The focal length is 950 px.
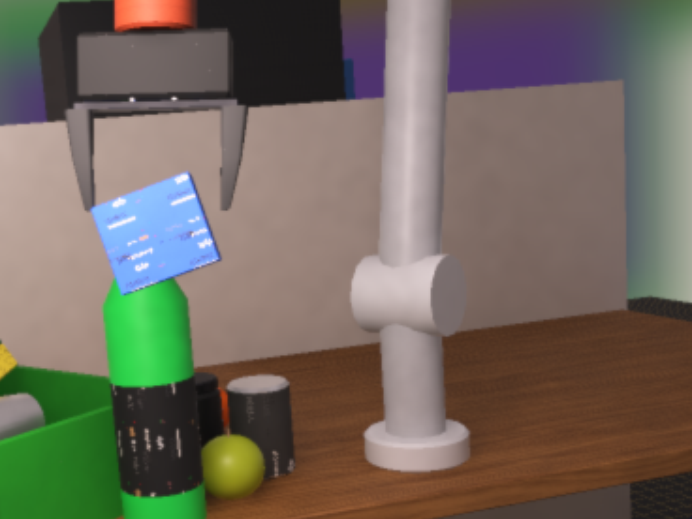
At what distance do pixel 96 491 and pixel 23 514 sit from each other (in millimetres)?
96

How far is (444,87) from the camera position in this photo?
1.127 m

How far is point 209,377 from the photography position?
3.907 feet

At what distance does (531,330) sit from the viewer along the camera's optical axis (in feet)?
6.274

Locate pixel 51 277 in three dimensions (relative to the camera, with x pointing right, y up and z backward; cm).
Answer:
(-51.2, -3.0, -161.5)

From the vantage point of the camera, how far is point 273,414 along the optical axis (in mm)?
1083

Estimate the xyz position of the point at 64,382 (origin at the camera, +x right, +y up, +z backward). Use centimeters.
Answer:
(-35.4, -15.6, -116.4)

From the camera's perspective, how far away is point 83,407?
3.771 feet

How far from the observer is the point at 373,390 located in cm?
149.6

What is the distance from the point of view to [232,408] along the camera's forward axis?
1092 mm

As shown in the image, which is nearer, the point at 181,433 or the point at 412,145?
the point at 181,433

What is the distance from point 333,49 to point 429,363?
1.287 m

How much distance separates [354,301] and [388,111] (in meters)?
0.221

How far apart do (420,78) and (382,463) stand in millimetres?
440

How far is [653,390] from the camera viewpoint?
1421 millimetres

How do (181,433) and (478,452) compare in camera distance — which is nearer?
(181,433)

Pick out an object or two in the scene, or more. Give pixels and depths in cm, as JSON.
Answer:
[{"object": "box", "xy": [157, 234], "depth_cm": 75.1}, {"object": "can", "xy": [264, 420], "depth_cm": 107.9}, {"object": "bottle", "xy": [155, 408], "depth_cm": 92.2}]
